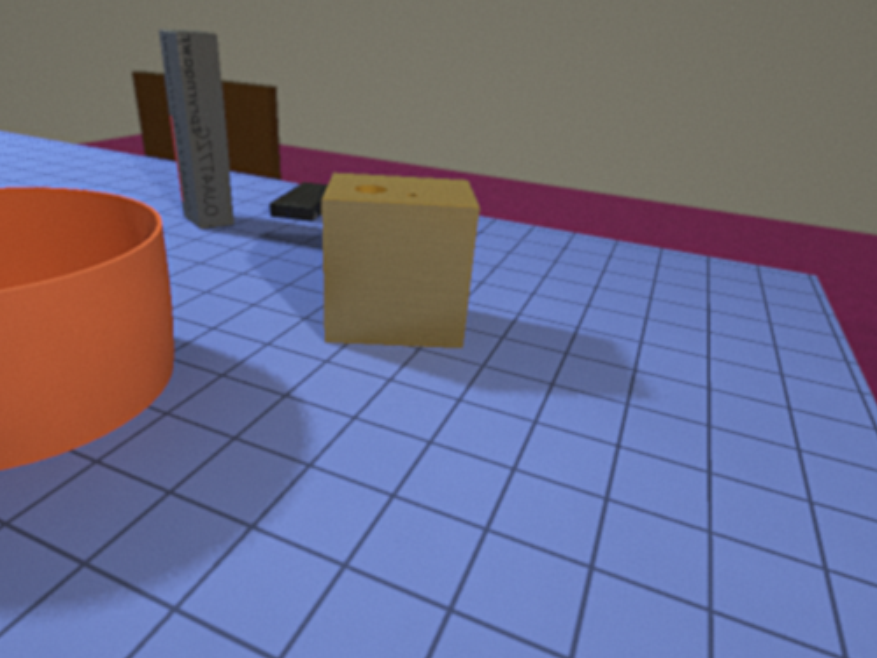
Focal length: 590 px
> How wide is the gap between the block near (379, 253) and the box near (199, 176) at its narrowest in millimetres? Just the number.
137
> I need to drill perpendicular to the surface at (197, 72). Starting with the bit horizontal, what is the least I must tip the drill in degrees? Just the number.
0
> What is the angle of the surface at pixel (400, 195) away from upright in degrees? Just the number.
89
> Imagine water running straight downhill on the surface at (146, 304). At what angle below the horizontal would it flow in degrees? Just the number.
88
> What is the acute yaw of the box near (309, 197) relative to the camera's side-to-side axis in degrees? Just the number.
81
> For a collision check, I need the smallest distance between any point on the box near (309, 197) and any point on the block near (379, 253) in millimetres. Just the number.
131
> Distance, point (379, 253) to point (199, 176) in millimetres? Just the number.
186
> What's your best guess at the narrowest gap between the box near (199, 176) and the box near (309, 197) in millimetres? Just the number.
28
